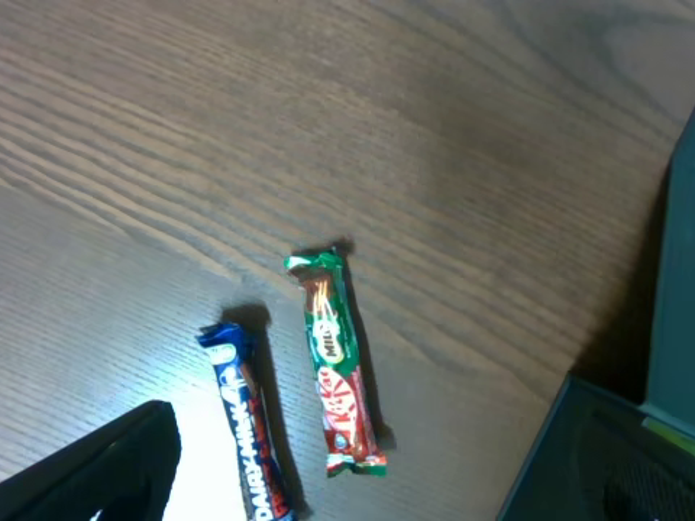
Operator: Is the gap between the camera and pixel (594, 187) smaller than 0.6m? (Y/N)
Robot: Y
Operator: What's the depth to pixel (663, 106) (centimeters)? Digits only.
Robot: 30.6
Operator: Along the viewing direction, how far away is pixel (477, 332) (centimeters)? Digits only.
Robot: 30.6
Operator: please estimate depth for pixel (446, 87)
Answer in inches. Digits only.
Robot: 12.1
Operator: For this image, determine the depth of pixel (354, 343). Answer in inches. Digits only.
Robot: 11.4
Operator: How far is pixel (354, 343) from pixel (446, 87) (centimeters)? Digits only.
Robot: 17.8
